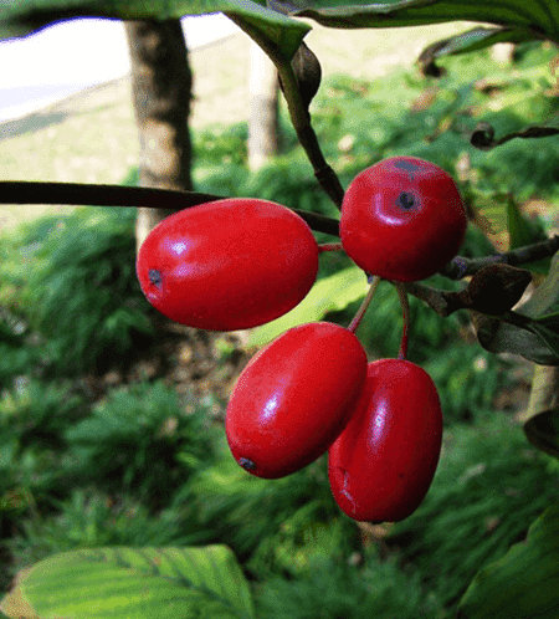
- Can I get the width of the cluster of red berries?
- 0.030 metres
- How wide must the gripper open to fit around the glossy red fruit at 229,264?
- 0.011 metres
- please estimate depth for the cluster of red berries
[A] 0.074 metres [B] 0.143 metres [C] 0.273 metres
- A
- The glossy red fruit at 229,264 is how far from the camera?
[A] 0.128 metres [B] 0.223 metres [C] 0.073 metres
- C
